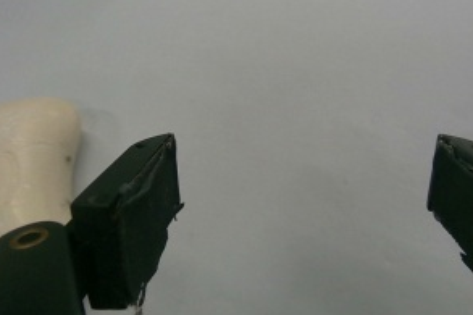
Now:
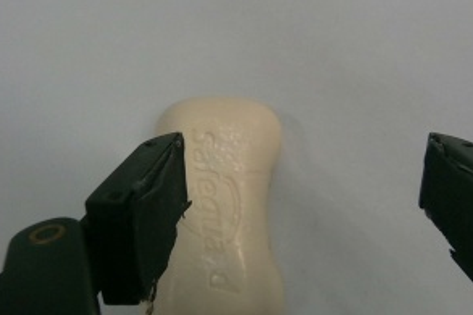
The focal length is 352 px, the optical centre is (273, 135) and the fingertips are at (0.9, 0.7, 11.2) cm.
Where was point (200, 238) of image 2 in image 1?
out of view
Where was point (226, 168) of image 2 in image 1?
[5, 145]
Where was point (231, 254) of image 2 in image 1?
[8, 213]
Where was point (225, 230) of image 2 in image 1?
[2, 195]
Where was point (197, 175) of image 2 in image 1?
out of view
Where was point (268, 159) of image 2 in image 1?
[57, 133]
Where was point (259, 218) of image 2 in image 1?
[45, 181]
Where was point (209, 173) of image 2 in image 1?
out of view
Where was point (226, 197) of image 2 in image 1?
[4, 168]
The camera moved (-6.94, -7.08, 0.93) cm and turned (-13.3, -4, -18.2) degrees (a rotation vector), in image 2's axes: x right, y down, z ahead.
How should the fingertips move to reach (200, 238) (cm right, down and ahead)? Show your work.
In image 1: out of view, so can't triangulate
Estimated depth ≈ 11.9 cm
Right of the camera = (x - centre x) × depth / focal length = (200 - 273) × 11.9 / 352 = -2.5 cm
Down from the camera = (y - centre y) × depth / focal length = (238 - 135) × 11.9 / 352 = 3.5 cm
From the fingertips = (right, down, depth) - fingertips = (-2.5, 3.5, 11.9) - (0.9, 0.7, 11.2) = (-3.4, 2.8, 0.7) cm
Is that point where the fingertips would close? no
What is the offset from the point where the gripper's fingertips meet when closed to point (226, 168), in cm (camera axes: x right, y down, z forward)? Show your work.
In image 1: (5, 145)
Lens distortion: small
With the camera's turn undone = (5, 145) rotated by (13.3, 4, 18.2) degrees = (53, -16)
Disparity in y = -16 - 168 = -184 px
Pixels from centre = -16 - 135 = -151 px
Depth = (focal length × move down - pixels from centre × move ahead) / disparity = (352 × (-7.08) - (-151) × 0.93) / (-184) = (-2492.16 - (-140.43)) / (-184) = -2351.73 / (-184) = 12.8 cm
Right of the camera = (x - centre x) × depth / focal length = (226 - 273) × 12.8 / 352 = -1.7 cm
Down from the camera = (y - centre y) × depth / focal length = (168 - 135) × 12.8 / 352 = 1.2 cm
From the fingertips = (right, down, depth) - fingertips = (-1.7, 1.2, 12.8) - (0.9, 0.7, 11.2) = (-2.6, 0.5, 1.6) cm
Is that point where the fingertips would close? maybe
